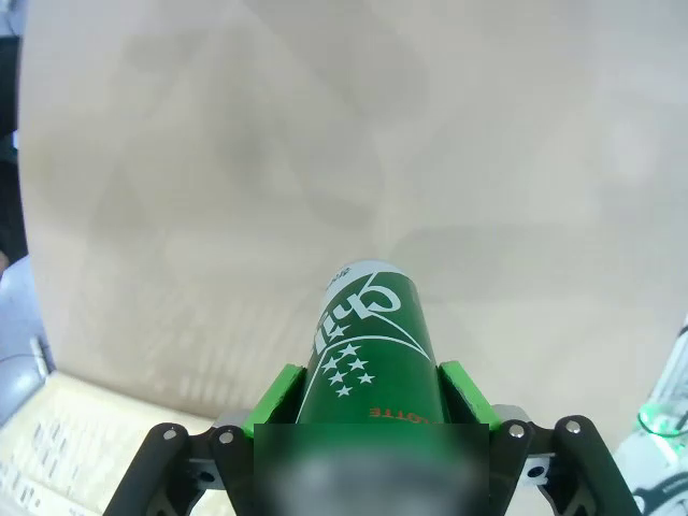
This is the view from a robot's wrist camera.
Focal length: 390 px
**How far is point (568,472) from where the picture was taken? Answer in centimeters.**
7.8 cm.

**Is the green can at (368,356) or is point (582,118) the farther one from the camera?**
Point (582,118).

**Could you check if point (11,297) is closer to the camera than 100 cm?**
No.

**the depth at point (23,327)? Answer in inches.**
55.8 in.

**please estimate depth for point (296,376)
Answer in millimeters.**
130 mm.

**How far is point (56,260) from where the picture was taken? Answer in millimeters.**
275 mm.

